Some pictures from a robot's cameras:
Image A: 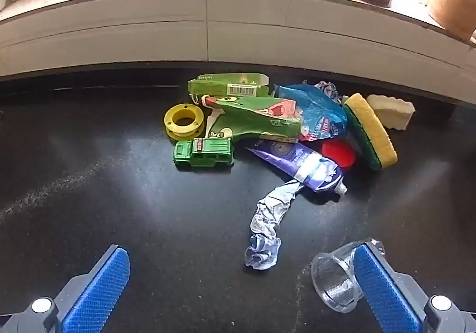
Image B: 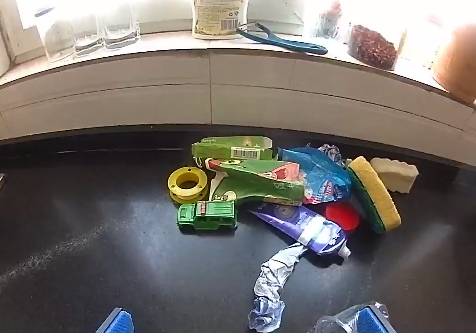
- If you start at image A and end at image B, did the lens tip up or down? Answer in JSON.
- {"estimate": "up"}
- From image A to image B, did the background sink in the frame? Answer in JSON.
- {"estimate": "yes"}
